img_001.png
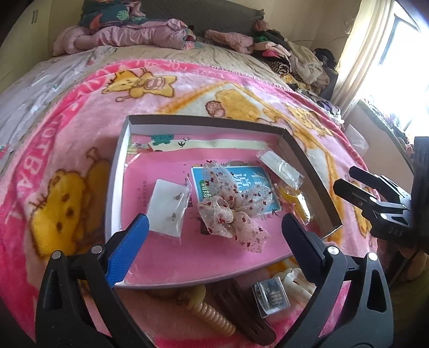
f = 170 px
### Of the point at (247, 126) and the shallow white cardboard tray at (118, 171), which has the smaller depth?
shallow white cardboard tray at (118, 171)

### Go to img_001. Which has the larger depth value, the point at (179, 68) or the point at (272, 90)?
point at (272, 90)

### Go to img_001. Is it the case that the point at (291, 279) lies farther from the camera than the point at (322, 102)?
no

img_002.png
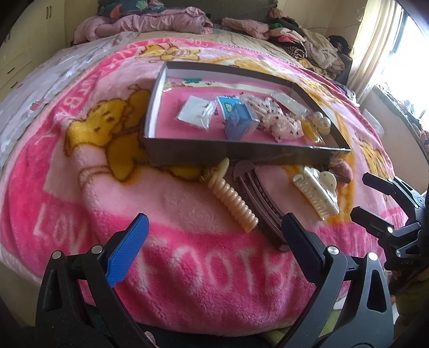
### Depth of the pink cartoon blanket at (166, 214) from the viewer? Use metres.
0.145

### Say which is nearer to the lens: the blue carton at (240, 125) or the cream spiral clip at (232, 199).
cream spiral clip

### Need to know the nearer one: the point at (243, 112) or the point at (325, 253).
point at (325, 253)

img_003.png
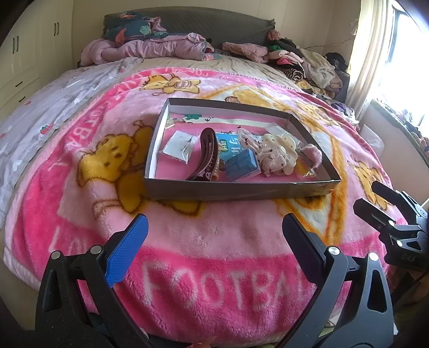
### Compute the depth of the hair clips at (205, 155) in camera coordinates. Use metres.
0.230

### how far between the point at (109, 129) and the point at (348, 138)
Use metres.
0.732

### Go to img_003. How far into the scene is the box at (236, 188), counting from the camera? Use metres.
0.191

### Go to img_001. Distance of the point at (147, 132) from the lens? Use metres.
0.246

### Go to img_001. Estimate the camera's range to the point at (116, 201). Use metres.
0.154

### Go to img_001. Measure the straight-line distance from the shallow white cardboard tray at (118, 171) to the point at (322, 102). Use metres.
1.662

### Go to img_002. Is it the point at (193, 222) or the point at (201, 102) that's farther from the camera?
point at (201, 102)

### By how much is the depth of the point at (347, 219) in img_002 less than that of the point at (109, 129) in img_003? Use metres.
0.107

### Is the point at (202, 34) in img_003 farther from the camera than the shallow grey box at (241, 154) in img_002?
yes

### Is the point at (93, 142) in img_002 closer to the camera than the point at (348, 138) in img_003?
yes

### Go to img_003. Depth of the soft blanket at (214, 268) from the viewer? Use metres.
0.158

